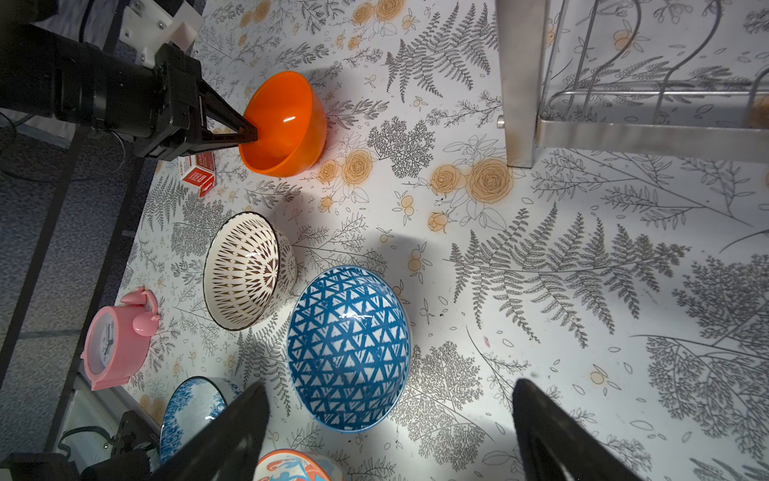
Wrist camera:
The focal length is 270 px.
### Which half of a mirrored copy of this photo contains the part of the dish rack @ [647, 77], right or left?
left

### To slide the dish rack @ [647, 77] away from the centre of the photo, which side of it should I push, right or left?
left

